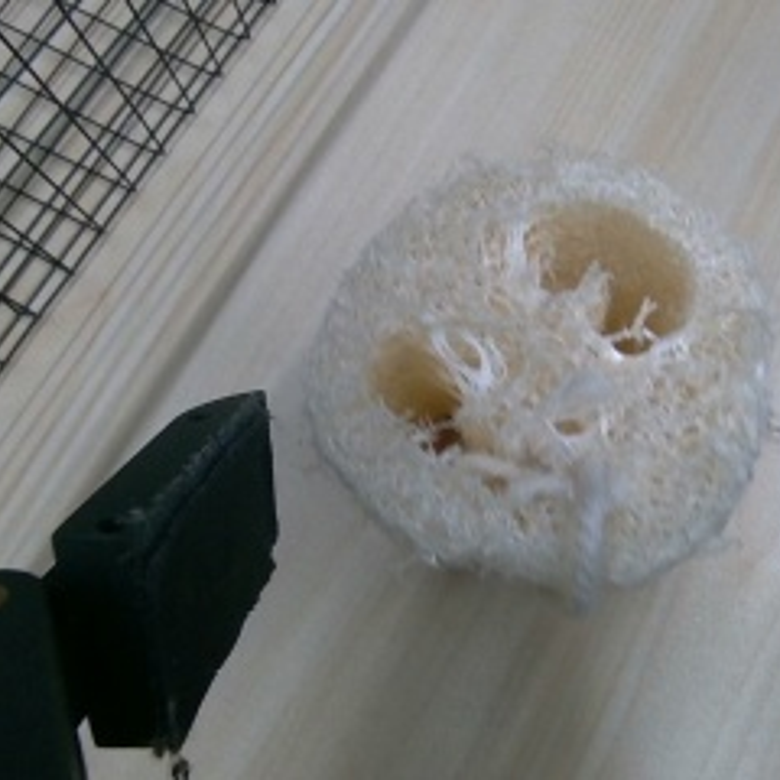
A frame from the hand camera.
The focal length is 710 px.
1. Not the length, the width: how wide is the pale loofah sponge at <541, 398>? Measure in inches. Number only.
2.3
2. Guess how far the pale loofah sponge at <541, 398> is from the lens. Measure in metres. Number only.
0.089
